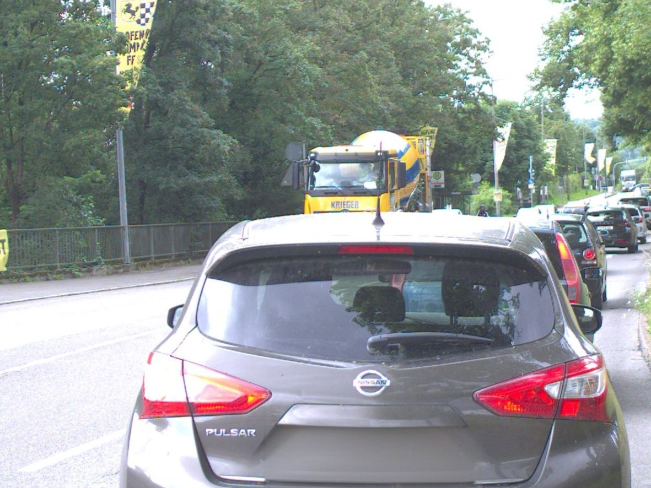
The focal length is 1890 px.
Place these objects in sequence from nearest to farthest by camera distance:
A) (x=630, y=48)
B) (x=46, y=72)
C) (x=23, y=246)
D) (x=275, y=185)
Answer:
(x=23, y=246), (x=46, y=72), (x=630, y=48), (x=275, y=185)

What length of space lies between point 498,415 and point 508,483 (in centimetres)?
22

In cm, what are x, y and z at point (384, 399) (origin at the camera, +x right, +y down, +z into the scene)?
(19, 49, 603)

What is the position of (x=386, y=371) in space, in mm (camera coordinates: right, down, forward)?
(197, 410, 6105)

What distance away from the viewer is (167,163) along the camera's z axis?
55045 millimetres

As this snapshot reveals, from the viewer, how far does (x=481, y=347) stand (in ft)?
20.7

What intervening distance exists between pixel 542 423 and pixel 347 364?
0.66 m

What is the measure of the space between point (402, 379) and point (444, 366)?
0.49 feet

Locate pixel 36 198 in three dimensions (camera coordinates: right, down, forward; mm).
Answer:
(-7143, -1119, 46621)

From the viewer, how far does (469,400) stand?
240 inches

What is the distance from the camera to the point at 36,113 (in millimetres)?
45503

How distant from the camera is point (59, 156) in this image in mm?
46081

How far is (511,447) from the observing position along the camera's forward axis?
19.7 ft

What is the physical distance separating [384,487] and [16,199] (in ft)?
139

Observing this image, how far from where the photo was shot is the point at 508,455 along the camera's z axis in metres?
5.97

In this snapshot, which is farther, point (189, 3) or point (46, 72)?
point (189, 3)

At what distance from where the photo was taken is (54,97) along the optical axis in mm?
45544

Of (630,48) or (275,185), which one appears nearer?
(630,48)

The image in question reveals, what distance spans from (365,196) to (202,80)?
28.8ft

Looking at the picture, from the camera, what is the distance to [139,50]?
45721mm

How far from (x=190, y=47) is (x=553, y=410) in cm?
5036

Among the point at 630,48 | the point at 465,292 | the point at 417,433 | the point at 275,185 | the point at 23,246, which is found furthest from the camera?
the point at 275,185

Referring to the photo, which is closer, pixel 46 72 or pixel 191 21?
pixel 46 72
